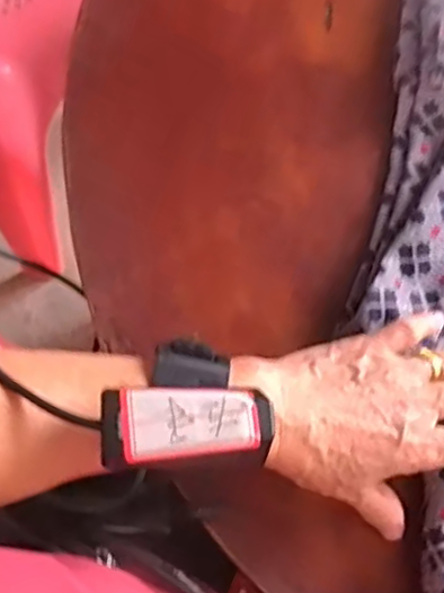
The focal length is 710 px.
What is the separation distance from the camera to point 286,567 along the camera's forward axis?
0.402m

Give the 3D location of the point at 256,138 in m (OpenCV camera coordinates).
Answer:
(0.020, -0.101, 0.478)

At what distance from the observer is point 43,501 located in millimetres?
351

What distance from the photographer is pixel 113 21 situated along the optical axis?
0.483 m

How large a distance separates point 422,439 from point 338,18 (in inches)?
11.36

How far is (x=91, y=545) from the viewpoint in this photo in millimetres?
357

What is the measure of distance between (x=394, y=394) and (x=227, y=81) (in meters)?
0.236

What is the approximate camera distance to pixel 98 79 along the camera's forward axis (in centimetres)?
47.2

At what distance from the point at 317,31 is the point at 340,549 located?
331mm

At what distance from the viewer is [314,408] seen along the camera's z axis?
14.13 inches

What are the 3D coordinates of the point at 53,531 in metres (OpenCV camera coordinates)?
(-0.085, 0.119, 0.346)

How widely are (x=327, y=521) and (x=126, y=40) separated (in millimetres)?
329

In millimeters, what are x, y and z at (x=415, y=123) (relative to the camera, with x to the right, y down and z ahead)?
(120, -108, 481)

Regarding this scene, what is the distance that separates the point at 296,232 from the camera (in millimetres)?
463

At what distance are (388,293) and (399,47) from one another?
0.173 m

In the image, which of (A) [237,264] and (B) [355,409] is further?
(A) [237,264]

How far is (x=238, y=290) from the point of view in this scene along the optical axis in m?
0.454

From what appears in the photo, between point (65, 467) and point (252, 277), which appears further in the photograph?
point (252, 277)

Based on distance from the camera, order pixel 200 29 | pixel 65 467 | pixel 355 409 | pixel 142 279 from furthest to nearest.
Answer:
pixel 200 29 → pixel 142 279 → pixel 355 409 → pixel 65 467

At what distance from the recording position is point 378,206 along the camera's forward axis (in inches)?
18.44

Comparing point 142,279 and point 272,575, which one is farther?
point 142,279

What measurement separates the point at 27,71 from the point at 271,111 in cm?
27.9

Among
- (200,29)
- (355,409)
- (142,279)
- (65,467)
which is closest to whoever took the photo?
(65,467)
